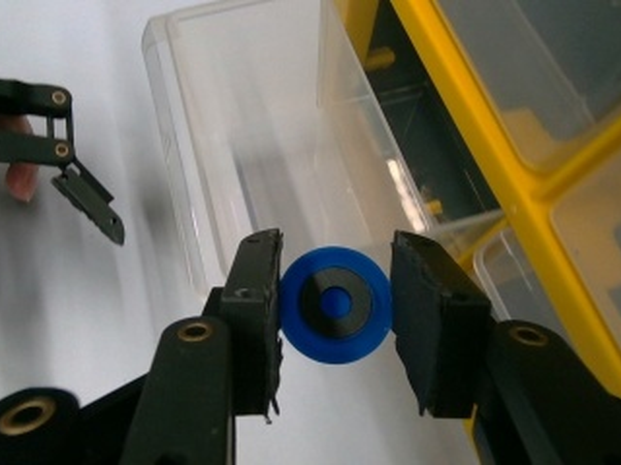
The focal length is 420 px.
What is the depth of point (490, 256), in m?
0.142
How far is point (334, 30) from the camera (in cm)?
18.8
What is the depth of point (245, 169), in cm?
26.4
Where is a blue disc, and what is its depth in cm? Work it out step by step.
Pixel: (336, 297)
Edge pixels: (335, 247), (335, 363)
Size in pixels = 363 − 247 = 116 px
Real size ≈ 2.4 cm
Depth = focal length × real size / size in pixels = 420 × 2.4 / 116 = 8.7 cm
